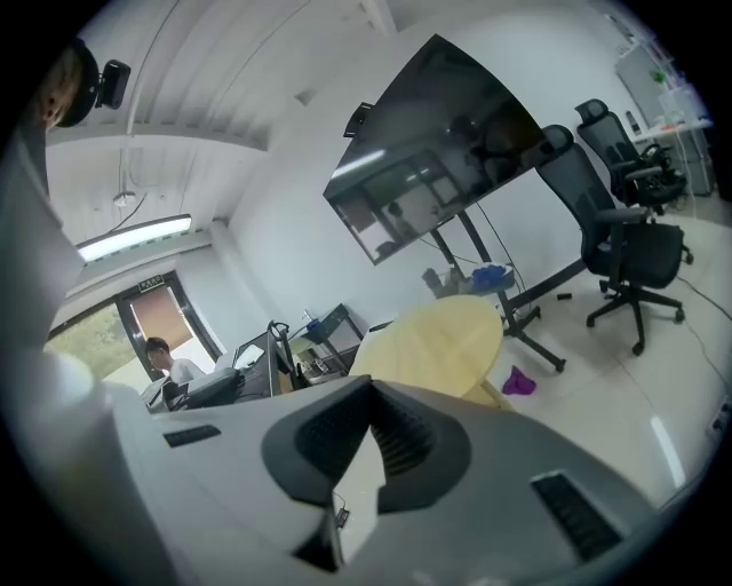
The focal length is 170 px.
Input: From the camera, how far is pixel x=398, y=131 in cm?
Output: Close to 62 cm.
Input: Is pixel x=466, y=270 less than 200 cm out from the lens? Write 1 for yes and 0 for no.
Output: 1
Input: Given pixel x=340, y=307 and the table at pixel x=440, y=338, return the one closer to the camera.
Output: It's the table at pixel x=440, y=338.
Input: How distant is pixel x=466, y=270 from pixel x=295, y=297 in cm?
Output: roughly 171 cm
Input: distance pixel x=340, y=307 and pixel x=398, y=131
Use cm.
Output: I'd say 142 cm.
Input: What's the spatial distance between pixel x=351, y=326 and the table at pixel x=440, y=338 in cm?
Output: They're about 129 cm apart.
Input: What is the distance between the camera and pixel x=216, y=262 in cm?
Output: 185 cm.
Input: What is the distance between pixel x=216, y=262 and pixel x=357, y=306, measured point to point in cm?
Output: Roughly 199 cm.
